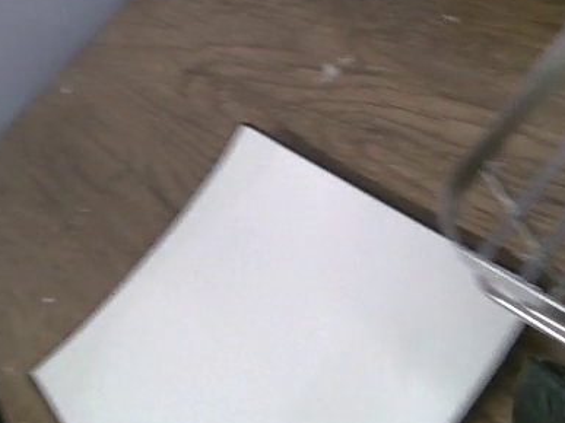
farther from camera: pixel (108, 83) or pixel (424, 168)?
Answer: pixel (108, 83)
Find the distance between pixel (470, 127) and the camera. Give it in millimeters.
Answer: 327 mm
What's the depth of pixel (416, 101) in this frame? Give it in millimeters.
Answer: 356 mm
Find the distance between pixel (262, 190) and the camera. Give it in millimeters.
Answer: 371 mm
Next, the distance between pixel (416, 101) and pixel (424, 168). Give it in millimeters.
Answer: 52 mm
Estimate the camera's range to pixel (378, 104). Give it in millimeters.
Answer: 369 mm
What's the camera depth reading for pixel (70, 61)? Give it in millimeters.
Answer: 622 mm
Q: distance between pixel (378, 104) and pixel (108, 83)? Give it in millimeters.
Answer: 303 mm
